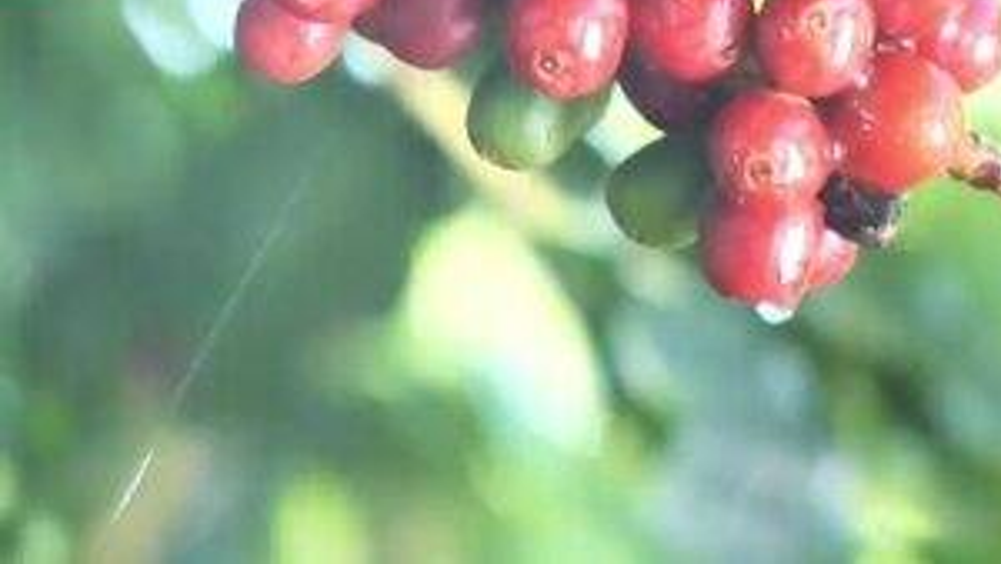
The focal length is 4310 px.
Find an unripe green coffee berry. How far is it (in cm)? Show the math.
Pixel: (525, 121)
Edge pixels: (468, 118), (592, 125)
Size in the image = √((592 − 468)² + (125 − 118)²) = 124 px
True size ≈ 1.3 cm
Depth = focal length × true size ÷ size in the image = 4310 × 1.3 ÷ 124 = 45.2 cm
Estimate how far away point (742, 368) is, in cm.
48.8
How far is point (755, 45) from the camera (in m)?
0.425
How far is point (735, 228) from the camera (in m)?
0.433
